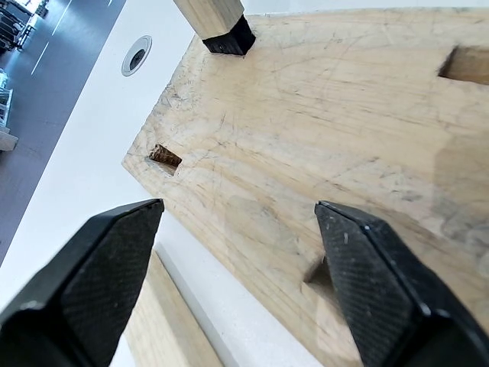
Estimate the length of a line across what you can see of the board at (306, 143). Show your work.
Actual size ≈ 17.0 cm
Edge pixels: (306, 14), (306, 346)
Size in the image = 346 - 14 = 332 px
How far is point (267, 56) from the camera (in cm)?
14.4
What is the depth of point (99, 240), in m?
0.061
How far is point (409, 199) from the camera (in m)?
0.086
